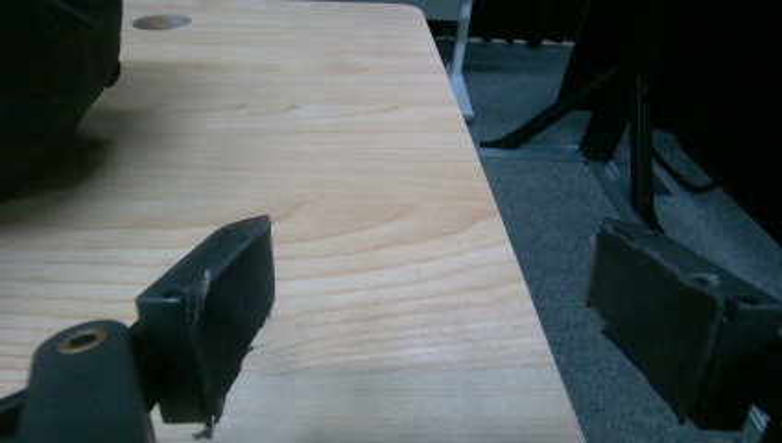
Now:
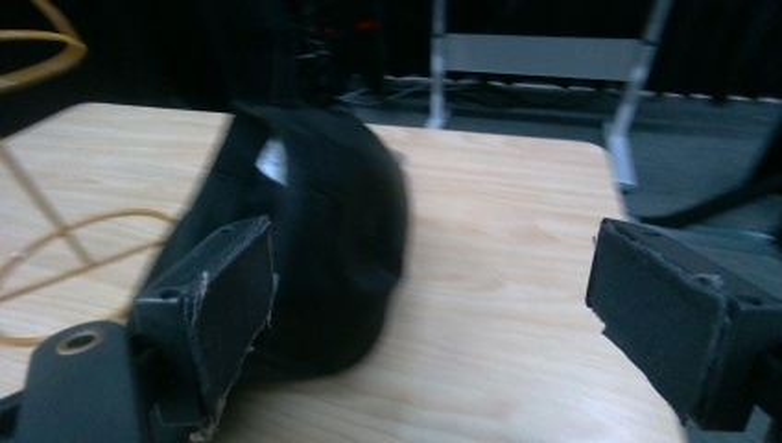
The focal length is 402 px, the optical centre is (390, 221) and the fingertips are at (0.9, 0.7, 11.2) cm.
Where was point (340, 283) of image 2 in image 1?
out of view
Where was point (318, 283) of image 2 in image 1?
out of view
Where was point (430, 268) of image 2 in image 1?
[207, 102]
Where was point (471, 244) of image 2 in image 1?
[264, 80]
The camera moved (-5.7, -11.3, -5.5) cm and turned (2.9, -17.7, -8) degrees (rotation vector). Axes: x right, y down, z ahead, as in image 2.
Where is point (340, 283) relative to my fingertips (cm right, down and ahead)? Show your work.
Same point in image 1: out of view, so can't triangulate
Estimated depth ≈ 20.3 cm
Right of the camera = (x - centre x) * depth / focal length = (340 - 390) * 20.3 / 402 = -2.5 cm
Down from the camera = (y - centre y) * depth / focal length = (283 - 221) * 20.3 / 402 = 3.1 cm
Offset = (right, down, depth) - fingertips = (-2.5, 3.1, 20.3) - (0.9, 0.7, 11.2) = (-3.4, 2.4, 9.1) cm
Would closing now pinch that exact spot? no
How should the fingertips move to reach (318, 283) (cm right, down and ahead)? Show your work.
Same point in image 1: out of view, so can't triangulate
Estimated depth ≈ 19.4 cm
Right of the camera = (x - centre x) * depth / focal length = (318 - 390) * 19.4 / 402 = -3.5 cm
Down from the camera = (y - centre y) * depth / focal length = (283 - 221) * 19.4 / 402 = 3.0 cm
Offset = (right, down, depth) - fingertips = (-3.5, 3.0, 19.4) - (0.9, 0.7, 11.2) = (-4.4, 2.3, 8.2) cm
Would closing now pinch that exact spot? no
